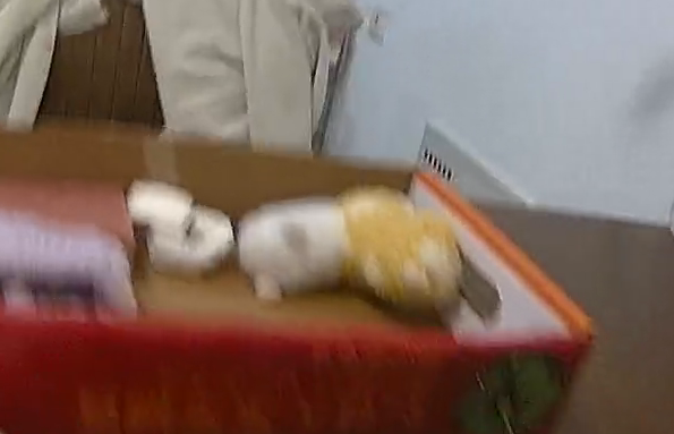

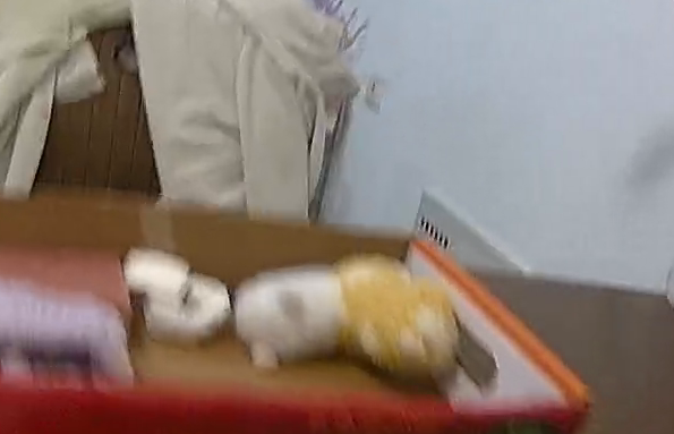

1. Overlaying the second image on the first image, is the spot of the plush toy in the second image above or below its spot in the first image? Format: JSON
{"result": "below"}
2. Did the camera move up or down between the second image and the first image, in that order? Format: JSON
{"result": "down"}
